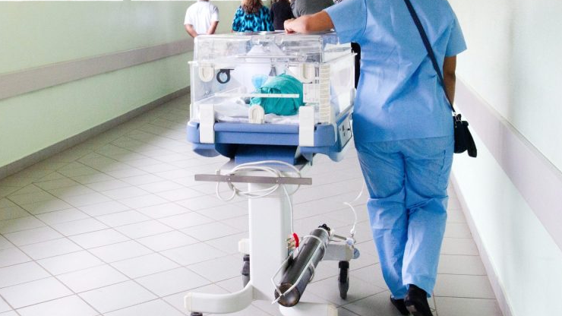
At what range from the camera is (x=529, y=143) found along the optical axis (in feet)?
8.54

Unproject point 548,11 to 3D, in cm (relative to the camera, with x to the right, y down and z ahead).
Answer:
(88, -48, 239)

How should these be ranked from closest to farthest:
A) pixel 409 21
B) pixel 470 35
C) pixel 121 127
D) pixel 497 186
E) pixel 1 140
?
1. pixel 409 21
2. pixel 497 186
3. pixel 470 35
4. pixel 1 140
5. pixel 121 127

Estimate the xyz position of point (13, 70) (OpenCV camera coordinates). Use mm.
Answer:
(-2250, -736, 6009)

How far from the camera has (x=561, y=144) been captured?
2.16 m

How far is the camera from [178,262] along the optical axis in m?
3.87

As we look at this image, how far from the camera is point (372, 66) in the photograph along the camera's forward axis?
118 inches

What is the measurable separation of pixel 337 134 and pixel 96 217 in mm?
2415

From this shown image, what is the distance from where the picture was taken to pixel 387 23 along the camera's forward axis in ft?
9.53

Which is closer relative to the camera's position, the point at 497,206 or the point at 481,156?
the point at 497,206

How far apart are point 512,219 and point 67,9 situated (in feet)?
17.8

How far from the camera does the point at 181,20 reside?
11385 millimetres

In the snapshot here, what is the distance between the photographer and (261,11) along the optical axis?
8671 millimetres

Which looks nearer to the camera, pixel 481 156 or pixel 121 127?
pixel 481 156

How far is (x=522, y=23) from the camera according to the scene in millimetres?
2871

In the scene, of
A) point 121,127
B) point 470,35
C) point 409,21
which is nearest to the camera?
point 409,21

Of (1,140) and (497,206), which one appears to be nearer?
(497,206)

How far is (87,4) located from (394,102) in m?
5.55

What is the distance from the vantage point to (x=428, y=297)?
3261 mm

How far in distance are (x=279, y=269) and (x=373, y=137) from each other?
667 mm

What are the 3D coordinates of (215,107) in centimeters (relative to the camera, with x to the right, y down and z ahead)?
(-25, -19, 277)

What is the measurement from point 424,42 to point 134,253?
2.04 metres

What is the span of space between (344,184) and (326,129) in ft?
10.2
